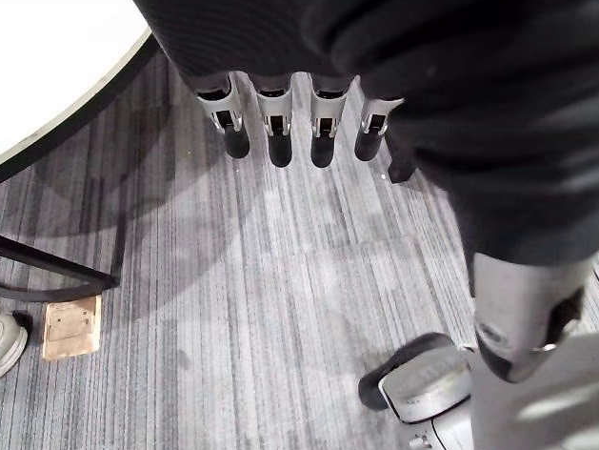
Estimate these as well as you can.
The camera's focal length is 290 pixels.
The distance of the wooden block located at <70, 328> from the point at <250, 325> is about 340 mm.
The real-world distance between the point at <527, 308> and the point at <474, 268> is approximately 16 mm.
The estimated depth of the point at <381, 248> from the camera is 593 mm.
